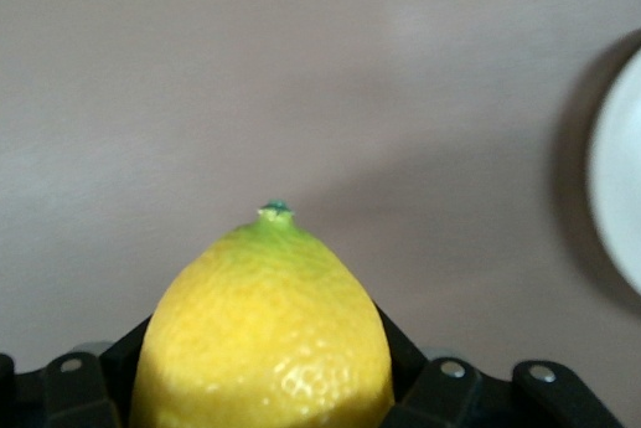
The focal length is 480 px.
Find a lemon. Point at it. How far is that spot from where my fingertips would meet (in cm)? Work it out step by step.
Where the fingertips would meet: at (273, 326), depth ≈ 16.4 cm
Lemon: at (265, 343), depth ≈ 9.6 cm
Ahead = object depth - fingertip depth = 9.6 - 16.4 = -6.8 cm
Right of the fingertips ≈ 0.3 cm
Down from the fingertips ≈ -2.3 cm
Total distance = sqrt(ahead^2 + right^2 + down^2) = sqrt((-6.8)^2 + 0.3^2 + (-2.3)^2) = 7.2 cm
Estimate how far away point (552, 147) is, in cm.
29.7
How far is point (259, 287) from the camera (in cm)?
10.5
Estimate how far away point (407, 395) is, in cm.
9.7
